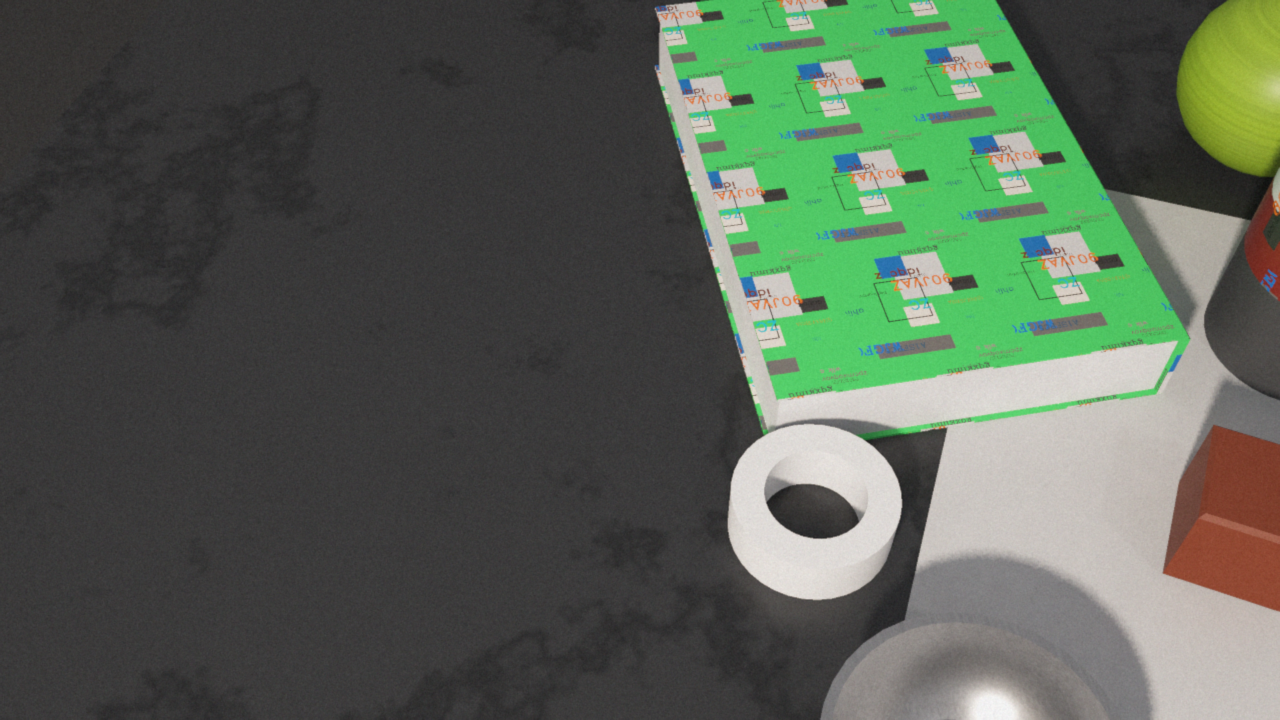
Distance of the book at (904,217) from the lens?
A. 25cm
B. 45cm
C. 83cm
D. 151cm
B
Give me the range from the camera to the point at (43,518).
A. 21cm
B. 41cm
B
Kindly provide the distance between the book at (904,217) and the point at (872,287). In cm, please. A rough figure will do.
4cm
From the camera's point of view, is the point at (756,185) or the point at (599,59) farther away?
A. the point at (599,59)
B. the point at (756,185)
A
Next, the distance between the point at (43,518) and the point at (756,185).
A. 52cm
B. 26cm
B
